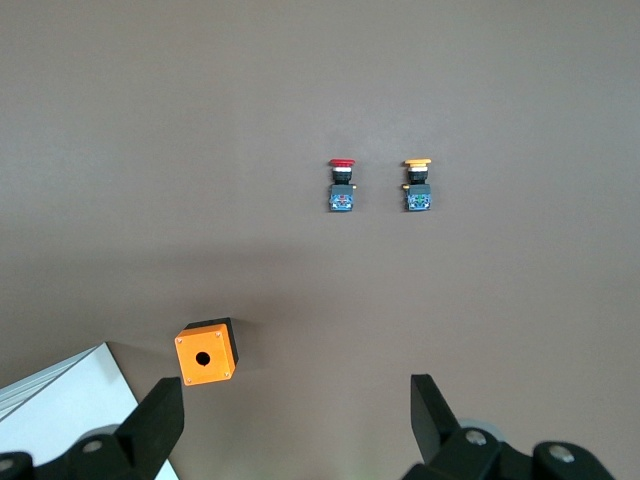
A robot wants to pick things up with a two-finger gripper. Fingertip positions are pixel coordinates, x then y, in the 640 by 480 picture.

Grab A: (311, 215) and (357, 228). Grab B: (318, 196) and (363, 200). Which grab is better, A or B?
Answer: B

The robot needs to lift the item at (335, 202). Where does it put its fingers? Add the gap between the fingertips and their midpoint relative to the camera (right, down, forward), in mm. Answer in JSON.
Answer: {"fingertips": [[324, 184], [360, 187]], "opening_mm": 56, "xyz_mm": [31, -86, 598]}

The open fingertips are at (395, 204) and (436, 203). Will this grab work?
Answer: Yes

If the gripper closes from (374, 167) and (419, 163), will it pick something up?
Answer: No

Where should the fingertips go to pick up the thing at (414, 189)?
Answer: [[397, 186], [433, 184]]

